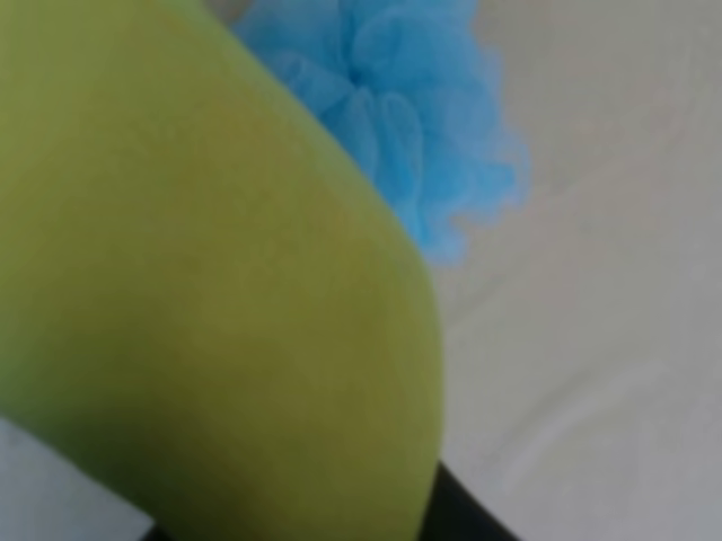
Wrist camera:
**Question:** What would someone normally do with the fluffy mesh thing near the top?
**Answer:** It looks like a bath puff, which is normally used to lather soap and scrub the body.

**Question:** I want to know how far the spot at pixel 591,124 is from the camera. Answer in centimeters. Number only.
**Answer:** 36.4

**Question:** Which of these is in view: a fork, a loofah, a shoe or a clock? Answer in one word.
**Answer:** Loofah

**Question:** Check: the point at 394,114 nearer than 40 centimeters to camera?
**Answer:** yes

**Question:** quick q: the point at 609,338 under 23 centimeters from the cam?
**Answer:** no

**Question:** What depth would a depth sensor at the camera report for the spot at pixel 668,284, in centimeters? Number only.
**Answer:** 36.4

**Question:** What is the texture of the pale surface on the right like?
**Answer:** It looks mostly smooth, with a few soft creases or ripples.

